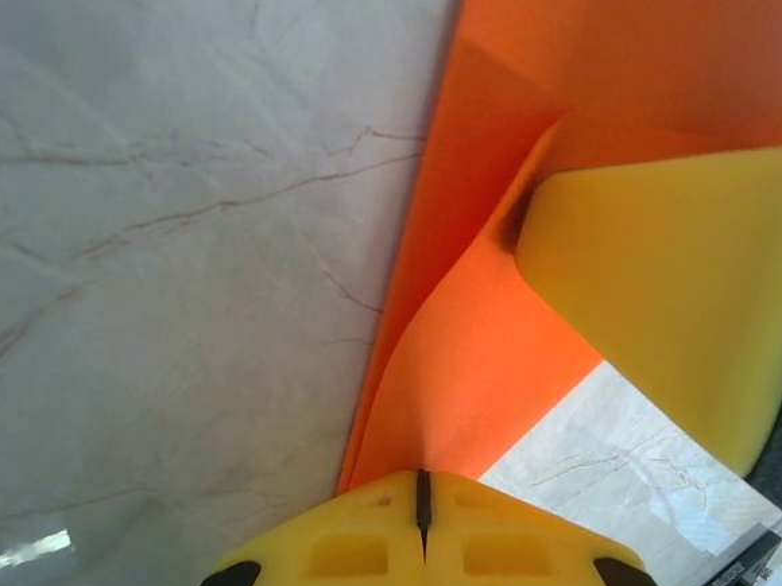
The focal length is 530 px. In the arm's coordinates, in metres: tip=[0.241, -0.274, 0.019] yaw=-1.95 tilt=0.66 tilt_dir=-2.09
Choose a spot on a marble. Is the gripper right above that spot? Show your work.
Marble: pixel (209, 139)
Spot straight below the gripper: (413, 490)
Gap right in the picture ≈ -0.023 m
Gap up in the picture ≈ 0.066 m
Picture right, in the arm's axes = (cos(yaw), sin(yaw)) = (cos(-1.95), sin(-1.95)) = (-0.370, -0.929)
Picture up, in the arm's axes = (-sin(yaw), cos(yaw)) = (0.929, -0.370)
Move = gap right × picture right + gap up × picture up = -0.023 × (-0.370, -0.929) + 0.066 × (0.929, -0.370) = (0.070, -0.003) m
Goal = tip + move = (0.241, -0.274) + (0.070, -0.003) = (0.311, -0.277) m
Distance to move = √(0.070² + (-0.003)²) = 0.070 m
Lined up (within 0.02 m)? 0.070 ≥ 0.02, so no
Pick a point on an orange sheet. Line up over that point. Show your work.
Orange sheet: pixel (576, 72)
Spot straight below the gripper: (413, 490)
Gap right in the picture ≈ 0.027 m
Gap up in the picture ≈ 0.068 m
Picture right, in the arm's axes = (cos(yaw), sin(yaw)) = (cos(-1.95), sin(-1.95)) = (-0.370, -0.929)
Picture up, in the arm's axes = (-sin(yaw), cos(yaw)) = (0.929, -0.370)
Move = gap right × picture right + gap up × picture up = 0.027 × (-0.370, -0.929) + 0.068 × (0.929, -0.370) = (0.053, -0.050) m
Goal = tip + move = (0.241, -0.274) + (0.053, -0.050) = (0.294, -0.324) m
Distance to move = √(0.053² + (-0.050)²) = 0.073 m
Lined up already (within 0.02 m)? 0.073 ≥ 0.02, so no
